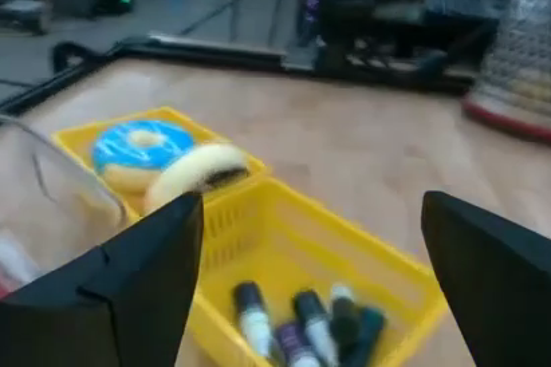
How far ahead of the fingertips, along the approach axis, is the yellow basket @ (x=278, y=244)?
a. 934 mm
b. 176 mm
c. 536 mm
d. 307 mm
b
So is the blue-iced donut @ (x=141, y=145) left of the fingers, or right of them?
a. left
b. right
a
Advance the TCP 100 mm along its approach direction: would it remain short of the blue-iced donut @ (x=141, y=145)?
a. Yes
b. No
a
Please report the left/right offset of the yellow basket @ (x=278, y=244) from the gripper.
6 mm left.
